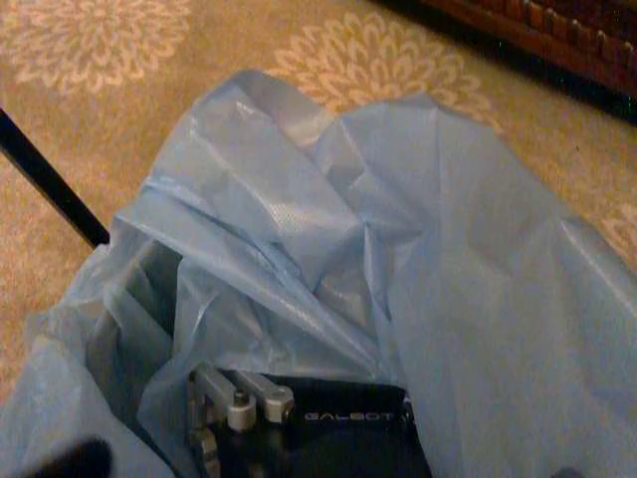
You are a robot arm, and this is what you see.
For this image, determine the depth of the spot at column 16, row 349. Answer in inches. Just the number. 14.7
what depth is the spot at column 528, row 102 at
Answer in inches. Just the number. 25.0
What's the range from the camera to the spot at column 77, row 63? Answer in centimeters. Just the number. 55.9
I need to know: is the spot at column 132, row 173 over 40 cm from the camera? Yes
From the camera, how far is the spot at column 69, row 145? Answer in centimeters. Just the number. 49.2
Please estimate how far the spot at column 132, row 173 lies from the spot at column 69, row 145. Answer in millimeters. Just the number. 109
